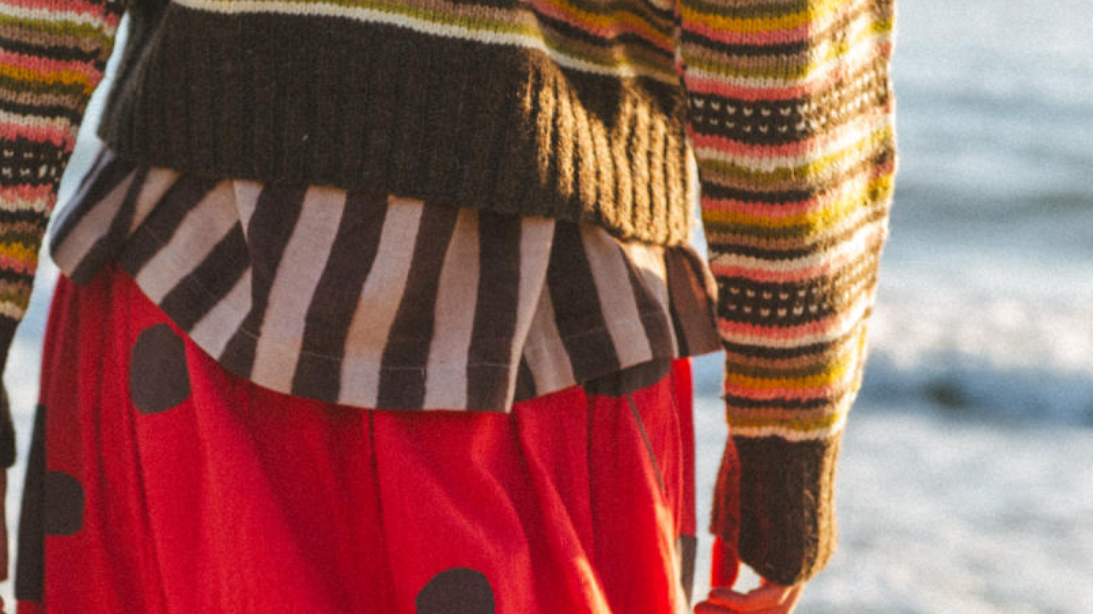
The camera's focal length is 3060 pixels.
(1) From the camera, how far is the point at (278, 179)?
Solution: Somewhere near 1.69 m.
(2) From the camera, how far is the striped blouse seen at (386, 290)?
Solution: Somewhere near 1.69 m.
(3) From the camera, how far is the sweater ribbed hem seen at (398, 118)?
Solution: Somewhere near 1.68 m.
(4) From the camera, how far is the point at (220, 442)?
Solution: Somewhere near 1.71 m.
(5) From the camera, how far is the point at (645, 41)?
Solution: Somewhere near 1.76 m.
(6) From the camera, how far is the point at (310, 364)?
Solution: Somewhere near 1.69 m.
(7) How far apart are the striped blouse seen at (386, 290) and the point at (220, 442) in real space, point to point?
Solution: They're about 0.13 m apart.
